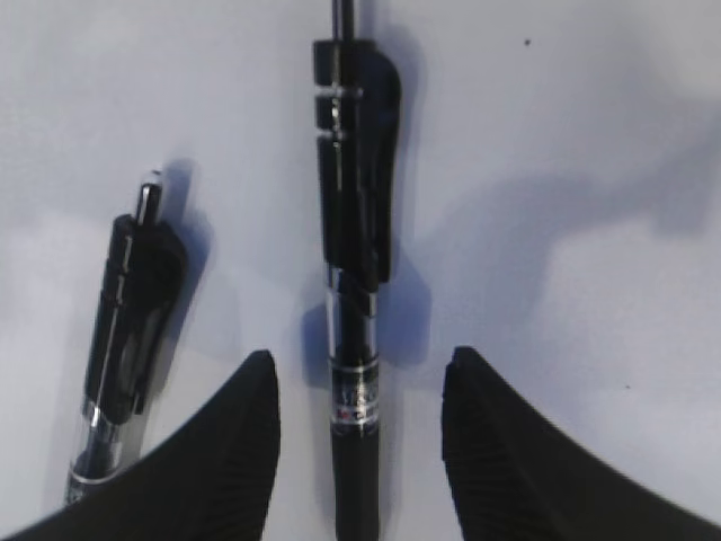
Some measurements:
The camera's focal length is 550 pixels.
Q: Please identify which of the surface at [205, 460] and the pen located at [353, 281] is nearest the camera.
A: The surface at [205, 460].
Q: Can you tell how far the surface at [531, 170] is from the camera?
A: 114 mm.
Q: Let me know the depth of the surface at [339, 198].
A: 107 mm.
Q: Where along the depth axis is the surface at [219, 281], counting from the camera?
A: 125 mm.
